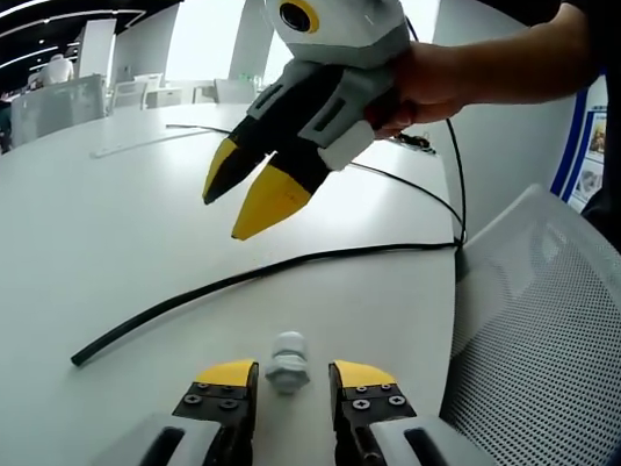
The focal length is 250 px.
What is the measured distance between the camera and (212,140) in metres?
0.484

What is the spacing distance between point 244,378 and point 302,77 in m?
0.179

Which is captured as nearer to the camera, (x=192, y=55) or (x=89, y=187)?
(x=89, y=187)

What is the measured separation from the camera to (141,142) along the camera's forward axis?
40.6 cm

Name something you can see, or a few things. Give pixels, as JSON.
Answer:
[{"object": "white cable gland", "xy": [287, 360]}, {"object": "black cable", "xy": [264, 271]}]

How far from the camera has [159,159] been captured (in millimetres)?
341

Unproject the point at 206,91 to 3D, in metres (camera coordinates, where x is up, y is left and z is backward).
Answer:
(2.000, 1.390, -2.775)

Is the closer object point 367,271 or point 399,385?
point 399,385

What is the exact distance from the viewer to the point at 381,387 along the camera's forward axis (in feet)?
0.266

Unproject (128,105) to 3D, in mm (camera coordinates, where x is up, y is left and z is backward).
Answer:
(1611, 2130, -2052)

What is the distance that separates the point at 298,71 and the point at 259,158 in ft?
0.234

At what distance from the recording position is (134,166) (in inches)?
11.97

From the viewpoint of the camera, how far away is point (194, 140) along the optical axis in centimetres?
46.1

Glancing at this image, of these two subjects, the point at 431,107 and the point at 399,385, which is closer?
the point at 399,385

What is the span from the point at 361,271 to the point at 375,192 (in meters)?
0.235

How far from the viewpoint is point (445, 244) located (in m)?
0.316

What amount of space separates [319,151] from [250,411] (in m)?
0.125

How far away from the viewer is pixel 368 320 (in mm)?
176
